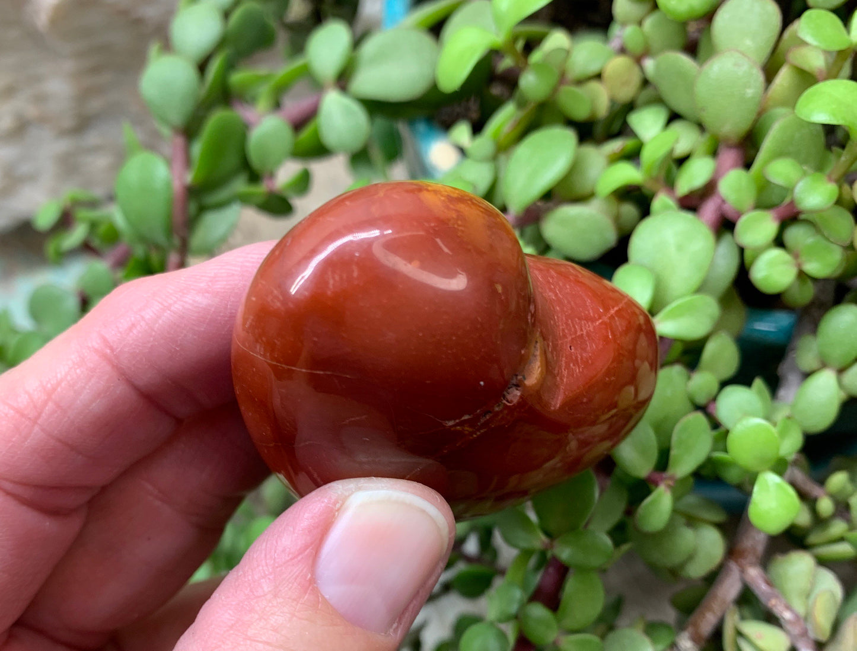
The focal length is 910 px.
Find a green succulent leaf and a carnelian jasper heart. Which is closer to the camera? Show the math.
Green succulent leaf: pixel (673, 254), depth ≈ 16.0 cm
Carnelian jasper heart: pixel (435, 353), depth ≈ 12.7 cm
Comparison: 12.7 < 16.0
Closer: carnelian jasper heart
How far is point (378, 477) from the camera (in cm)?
14.2
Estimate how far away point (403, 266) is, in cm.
12.5
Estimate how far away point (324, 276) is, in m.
0.13
